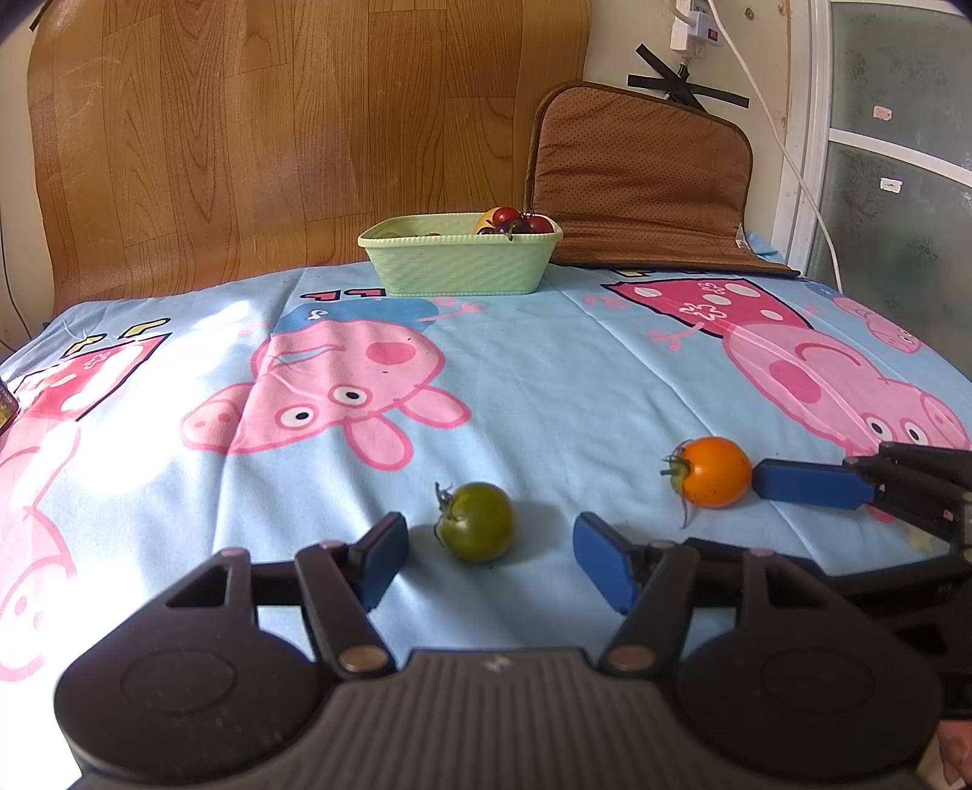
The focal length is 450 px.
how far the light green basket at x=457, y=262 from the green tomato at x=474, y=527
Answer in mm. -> 258
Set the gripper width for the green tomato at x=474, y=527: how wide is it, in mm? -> 26
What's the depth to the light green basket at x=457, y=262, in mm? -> 345
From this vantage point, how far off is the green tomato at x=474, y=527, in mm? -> 144
